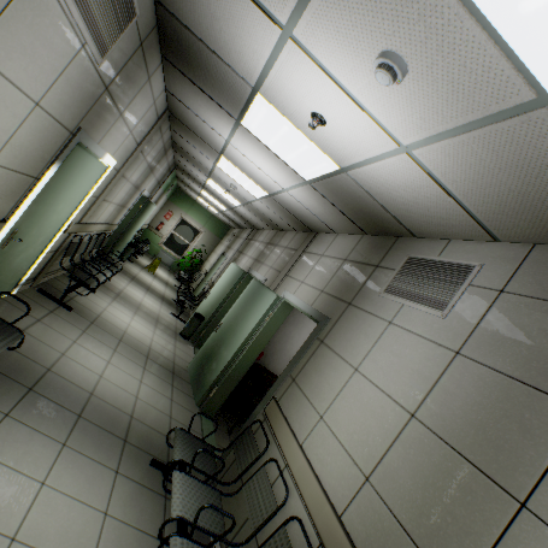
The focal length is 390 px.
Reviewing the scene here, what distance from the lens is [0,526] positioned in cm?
224

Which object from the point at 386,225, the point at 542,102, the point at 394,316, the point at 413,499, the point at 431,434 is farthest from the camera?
the point at 386,225

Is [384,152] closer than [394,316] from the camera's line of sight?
Yes

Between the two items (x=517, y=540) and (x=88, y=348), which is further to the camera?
(x=88, y=348)

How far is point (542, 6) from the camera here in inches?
48.8

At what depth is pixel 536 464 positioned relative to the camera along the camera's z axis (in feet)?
5.54

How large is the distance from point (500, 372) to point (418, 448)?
63 centimetres

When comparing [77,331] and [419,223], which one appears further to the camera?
[77,331]

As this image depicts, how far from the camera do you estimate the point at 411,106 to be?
82.0 inches

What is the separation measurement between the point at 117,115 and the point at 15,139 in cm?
163

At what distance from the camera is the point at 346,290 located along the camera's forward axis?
14.0ft

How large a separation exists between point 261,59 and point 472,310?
7.32 ft

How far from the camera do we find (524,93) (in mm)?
1557

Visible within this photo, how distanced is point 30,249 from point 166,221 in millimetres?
13387

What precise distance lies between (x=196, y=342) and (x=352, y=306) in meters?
5.55

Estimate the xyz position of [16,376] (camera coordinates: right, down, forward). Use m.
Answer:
(-2.39, 0.95, 3.57)

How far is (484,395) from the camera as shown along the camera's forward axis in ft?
6.89

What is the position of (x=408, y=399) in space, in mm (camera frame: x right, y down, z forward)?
(889, 824, 2529)

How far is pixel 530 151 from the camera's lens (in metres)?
1.80

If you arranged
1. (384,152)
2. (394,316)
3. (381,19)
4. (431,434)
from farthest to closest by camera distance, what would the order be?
1. (394,316)
2. (384,152)
3. (431,434)
4. (381,19)

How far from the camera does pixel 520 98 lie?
1.59 metres

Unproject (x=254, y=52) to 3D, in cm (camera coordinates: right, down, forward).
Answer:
(-13, -152, 266)

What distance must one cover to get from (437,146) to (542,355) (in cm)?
126
